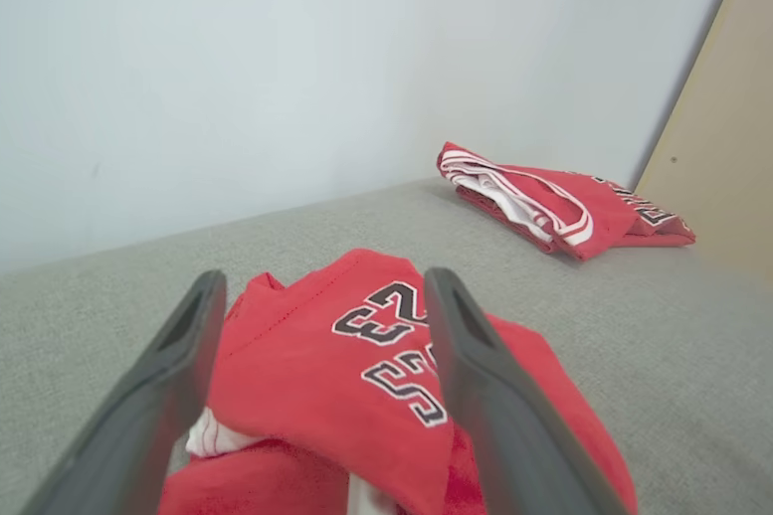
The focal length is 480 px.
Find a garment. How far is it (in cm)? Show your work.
Position in the image: (569, 211)
Endpoints: (457, 187), (691, 242)
Size in pixels = sqrt((691 - 457)^2 + (242 - 187)^2) = 240 px
Physical size ≈ 22.9 cm
Distance from the camera = focal length * physical size / size in pixels = 480 * 22.9 / 240 = 45.8 cm
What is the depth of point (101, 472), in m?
0.063
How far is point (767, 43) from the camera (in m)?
0.794
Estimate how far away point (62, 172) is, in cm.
44.0
